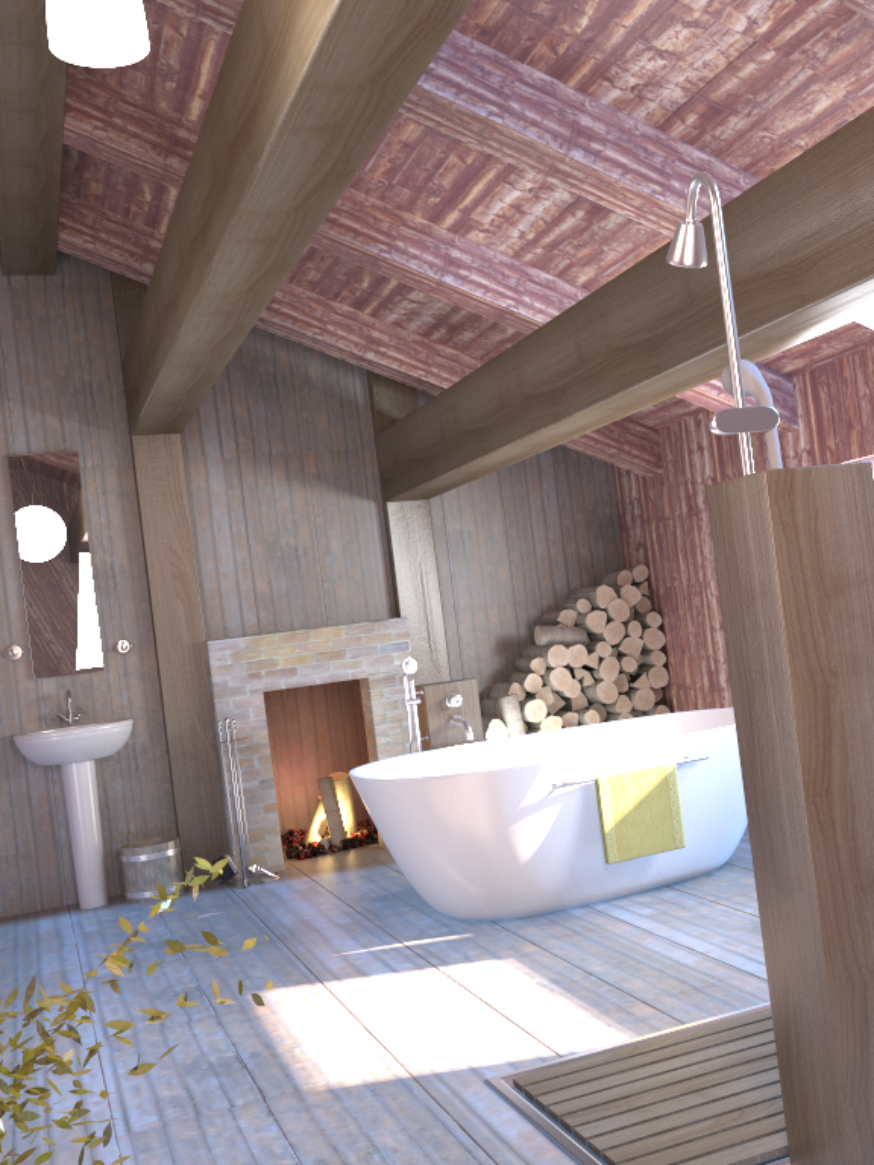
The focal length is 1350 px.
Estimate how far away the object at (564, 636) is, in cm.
794.1
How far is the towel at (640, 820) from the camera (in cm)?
549.6
